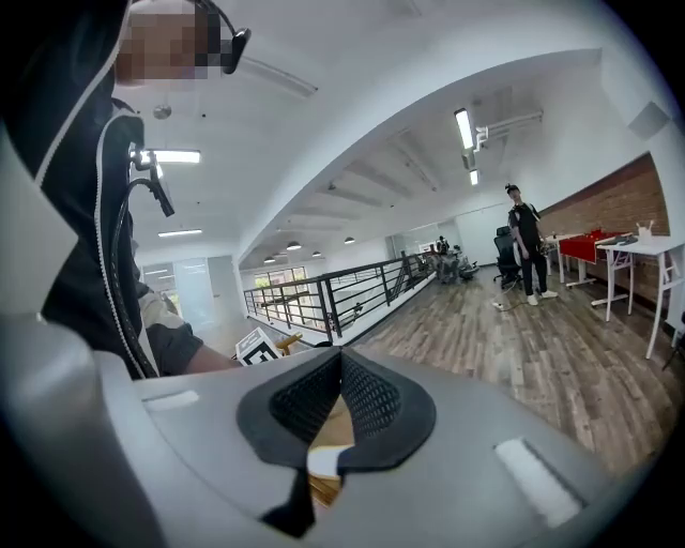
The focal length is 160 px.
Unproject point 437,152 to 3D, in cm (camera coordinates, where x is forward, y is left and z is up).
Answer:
(323.0, -238.2, 287.9)

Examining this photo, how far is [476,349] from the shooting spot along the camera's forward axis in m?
1.20

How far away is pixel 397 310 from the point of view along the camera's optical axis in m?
3.02

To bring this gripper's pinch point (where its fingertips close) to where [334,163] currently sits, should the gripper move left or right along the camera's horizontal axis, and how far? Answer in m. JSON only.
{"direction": "left", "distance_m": 0.086}

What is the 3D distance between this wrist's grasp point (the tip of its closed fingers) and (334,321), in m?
2.16

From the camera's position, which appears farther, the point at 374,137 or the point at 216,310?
the point at 216,310

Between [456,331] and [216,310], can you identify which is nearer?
[456,331]

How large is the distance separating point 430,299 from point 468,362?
7.388ft

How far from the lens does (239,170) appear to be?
281.6 centimetres

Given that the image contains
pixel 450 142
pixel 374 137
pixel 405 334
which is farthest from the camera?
pixel 450 142

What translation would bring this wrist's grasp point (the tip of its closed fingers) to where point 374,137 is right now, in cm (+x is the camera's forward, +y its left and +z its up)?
(111.9, -28.8, 122.7)

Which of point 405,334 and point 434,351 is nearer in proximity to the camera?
point 434,351

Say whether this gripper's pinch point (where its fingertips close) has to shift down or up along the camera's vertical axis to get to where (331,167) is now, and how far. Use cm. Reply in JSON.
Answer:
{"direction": "up", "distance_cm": 113.2}

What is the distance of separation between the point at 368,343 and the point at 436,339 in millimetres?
854

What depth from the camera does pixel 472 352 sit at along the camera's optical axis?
1178 millimetres

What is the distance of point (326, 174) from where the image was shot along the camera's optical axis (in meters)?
1.73

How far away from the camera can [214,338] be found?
10.062ft

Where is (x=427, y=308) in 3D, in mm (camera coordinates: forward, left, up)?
(2712, -1554, -791)

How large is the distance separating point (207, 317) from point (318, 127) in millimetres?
5786

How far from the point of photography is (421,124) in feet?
7.67

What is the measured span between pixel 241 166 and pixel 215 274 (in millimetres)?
3678

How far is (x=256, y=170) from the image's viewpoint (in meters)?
2.96

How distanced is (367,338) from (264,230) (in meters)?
2.84

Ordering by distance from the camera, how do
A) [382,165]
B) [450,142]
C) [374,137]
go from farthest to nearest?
[382,165] > [450,142] > [374,137]

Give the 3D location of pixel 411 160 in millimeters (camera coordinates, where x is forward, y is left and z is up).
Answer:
(3539, -1767, 2744)

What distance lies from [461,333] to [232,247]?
642.9cm

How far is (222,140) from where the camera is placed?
193.4 cm
